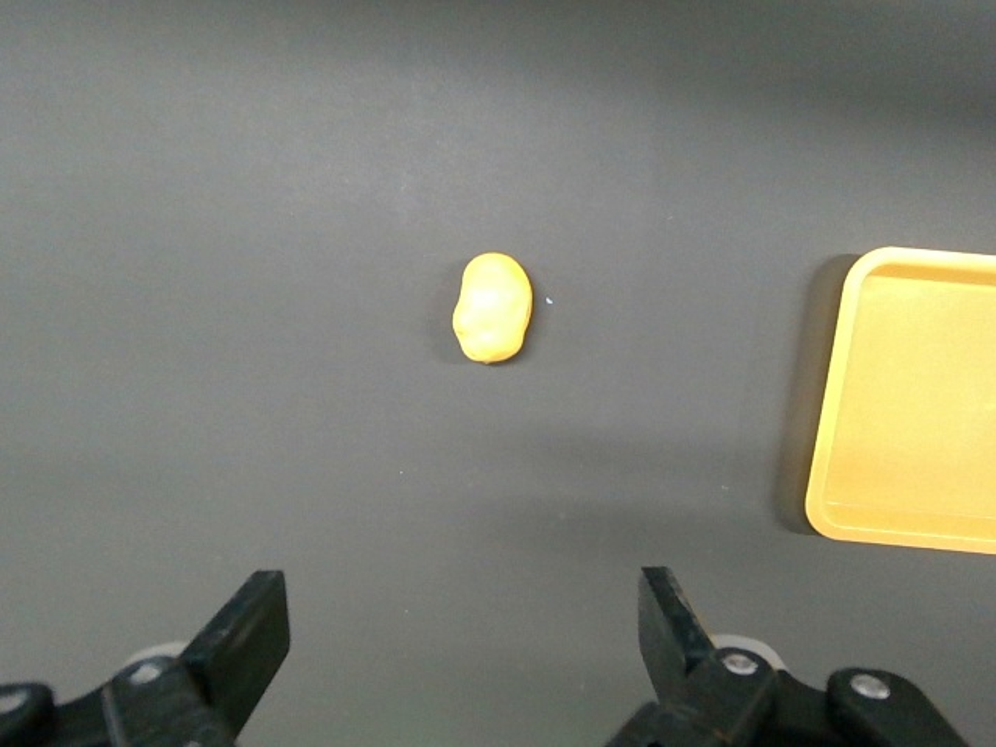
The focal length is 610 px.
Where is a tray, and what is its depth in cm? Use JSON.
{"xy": [904, 455], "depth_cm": 55.5}
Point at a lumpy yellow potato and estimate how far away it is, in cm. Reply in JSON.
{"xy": [492, 310], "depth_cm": 50.1}
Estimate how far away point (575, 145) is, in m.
0.53
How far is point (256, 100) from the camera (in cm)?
52.6
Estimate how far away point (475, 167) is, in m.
0.53
